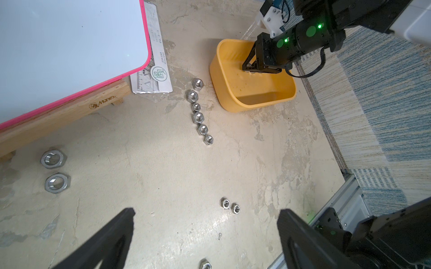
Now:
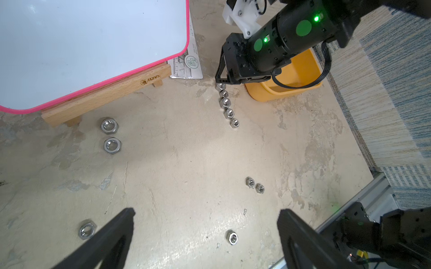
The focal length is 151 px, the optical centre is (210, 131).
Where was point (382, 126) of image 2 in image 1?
[353, 131]
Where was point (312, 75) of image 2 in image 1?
[287, 86]
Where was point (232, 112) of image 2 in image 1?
[205, 128]
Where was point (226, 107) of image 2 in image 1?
[199, 123]
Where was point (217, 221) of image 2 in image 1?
[189, 252]
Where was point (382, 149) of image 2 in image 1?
[352, 152]
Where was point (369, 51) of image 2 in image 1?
[341, 58]
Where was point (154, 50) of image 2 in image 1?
[105, 68]
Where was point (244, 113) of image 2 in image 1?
[219, 127]
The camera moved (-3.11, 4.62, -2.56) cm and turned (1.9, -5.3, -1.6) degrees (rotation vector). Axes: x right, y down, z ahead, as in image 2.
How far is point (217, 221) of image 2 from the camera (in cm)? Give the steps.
In image 1: (189, 252)
Lens distortion: small, but non-square pixels can throw off triangulation
Depth ≈ 28.4 cm
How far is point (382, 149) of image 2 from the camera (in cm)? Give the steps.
In image 1: (352, 152)
Lens distortion: small
Without the rotation = (352, 152) rotated by (-1.9, 5.3, 1.6) degrees = (381, 164)
Parallax in y = 164 − 149 = 15 px
Pixels from centre = 164 − 131 = 33 px
Depth = (focal length × move down − pixels from centre × move ahead) ÷ parallax = (151 × 4.62 − 33 × (-2.56)) ÷ 15 = (697.62 − (-84.48)) ÷ 15 = 782.1 ÷ 15 = 52.1 cm
